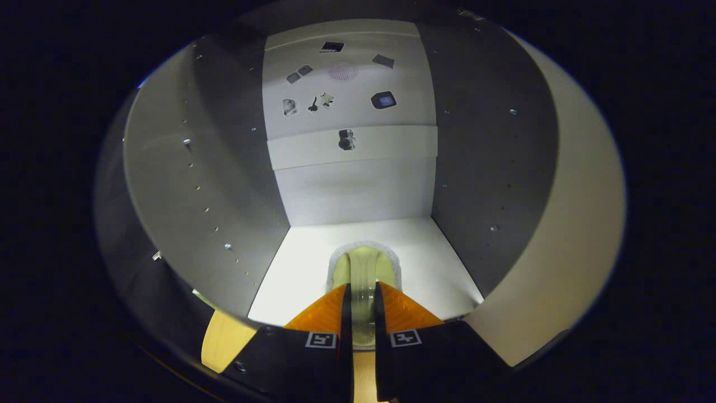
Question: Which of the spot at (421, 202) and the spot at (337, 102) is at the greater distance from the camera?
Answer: The spot at (421, 202)

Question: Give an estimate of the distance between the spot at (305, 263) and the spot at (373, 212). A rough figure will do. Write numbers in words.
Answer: Nineteen centimetres

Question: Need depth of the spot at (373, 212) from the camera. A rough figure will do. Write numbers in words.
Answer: Forty-one centimetres

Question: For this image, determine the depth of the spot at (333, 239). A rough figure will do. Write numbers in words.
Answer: Thirty-seven centimetres

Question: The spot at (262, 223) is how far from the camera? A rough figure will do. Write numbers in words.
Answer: Thirty centimetres

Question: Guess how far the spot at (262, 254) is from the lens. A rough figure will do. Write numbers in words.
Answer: Twenty-nine centimetres

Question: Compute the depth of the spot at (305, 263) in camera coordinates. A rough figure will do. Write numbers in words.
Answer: Thirty-one centimetres

